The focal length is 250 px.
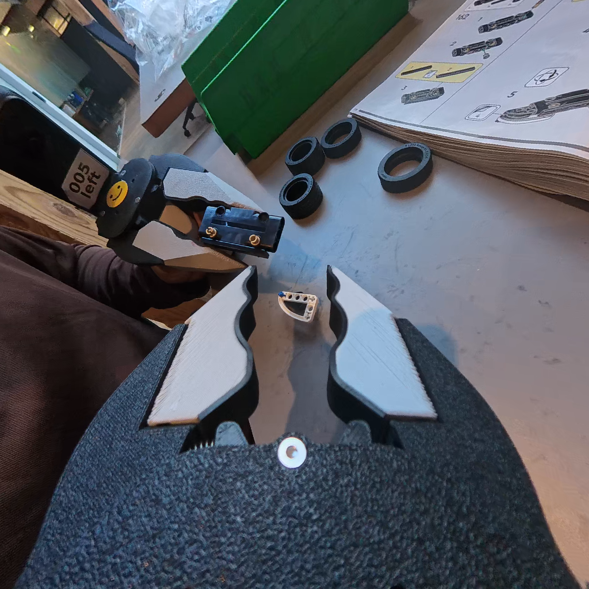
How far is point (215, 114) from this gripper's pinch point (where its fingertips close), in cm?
27.3

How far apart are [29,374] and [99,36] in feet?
10.880

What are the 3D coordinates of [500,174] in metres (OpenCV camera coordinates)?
(0.145, -0.085, 0.175)

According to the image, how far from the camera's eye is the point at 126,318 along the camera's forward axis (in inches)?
12.34

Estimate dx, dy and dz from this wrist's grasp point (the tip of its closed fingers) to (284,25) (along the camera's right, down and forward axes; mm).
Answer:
(-10, -280, 117)

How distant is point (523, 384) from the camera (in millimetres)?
131

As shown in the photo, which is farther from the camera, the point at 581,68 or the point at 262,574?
the point at 581,68

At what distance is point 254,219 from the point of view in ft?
0.514

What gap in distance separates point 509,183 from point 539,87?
6.2cm

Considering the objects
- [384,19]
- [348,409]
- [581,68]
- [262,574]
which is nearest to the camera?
[262,574]

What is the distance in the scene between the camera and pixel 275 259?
264mm

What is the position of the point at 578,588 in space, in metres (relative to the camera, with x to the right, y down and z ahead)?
(0.045, 0.047, 0.040)

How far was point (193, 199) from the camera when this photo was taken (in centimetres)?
18.3

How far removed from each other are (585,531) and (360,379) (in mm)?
131

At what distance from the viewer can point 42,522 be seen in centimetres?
16.6

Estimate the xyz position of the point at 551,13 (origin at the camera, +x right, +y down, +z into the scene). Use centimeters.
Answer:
(20.1, -22.0, 19.3)

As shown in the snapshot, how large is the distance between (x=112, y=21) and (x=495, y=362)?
5.626 metres

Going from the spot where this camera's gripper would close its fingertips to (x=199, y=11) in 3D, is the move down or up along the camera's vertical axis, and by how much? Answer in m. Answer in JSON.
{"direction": "up", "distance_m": 0.575}

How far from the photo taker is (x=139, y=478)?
2.00 inches

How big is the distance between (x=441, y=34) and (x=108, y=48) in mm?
5224

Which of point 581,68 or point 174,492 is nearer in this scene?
point 174,492

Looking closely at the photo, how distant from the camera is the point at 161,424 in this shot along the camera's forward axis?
61 millimetres

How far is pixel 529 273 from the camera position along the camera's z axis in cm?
14.8

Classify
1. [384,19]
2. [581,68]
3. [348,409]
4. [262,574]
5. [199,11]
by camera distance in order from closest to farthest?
[262,574] → [348,409] → [581,68] → [384,19] → [199,11]

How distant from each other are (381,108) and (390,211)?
0.400ft

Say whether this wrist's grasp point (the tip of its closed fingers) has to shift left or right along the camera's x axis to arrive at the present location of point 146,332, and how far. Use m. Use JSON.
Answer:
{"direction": "left", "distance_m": 0.190}

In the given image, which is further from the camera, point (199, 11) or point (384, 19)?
point (199, 11)
